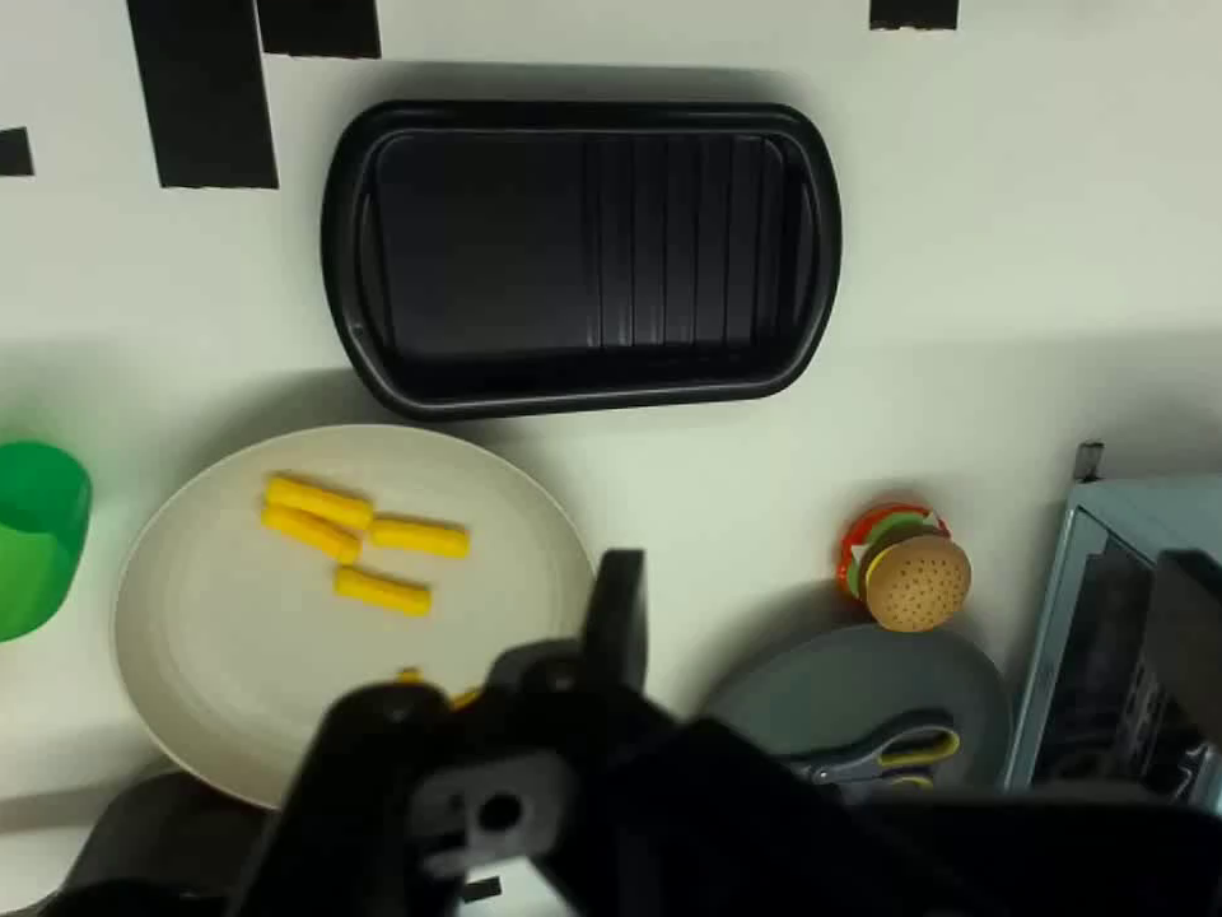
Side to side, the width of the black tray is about 148 millimetres.
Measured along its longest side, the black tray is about 254 millimetres.
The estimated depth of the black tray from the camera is 477 millimetres.
